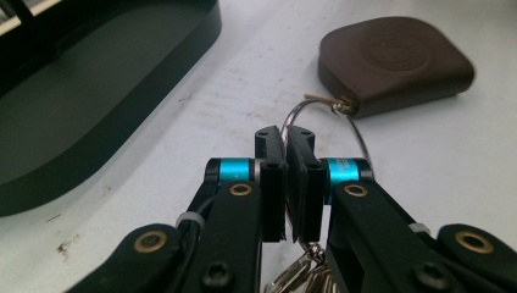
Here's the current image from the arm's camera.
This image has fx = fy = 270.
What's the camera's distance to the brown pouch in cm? 19.6
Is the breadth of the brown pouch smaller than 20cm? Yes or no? Yes.
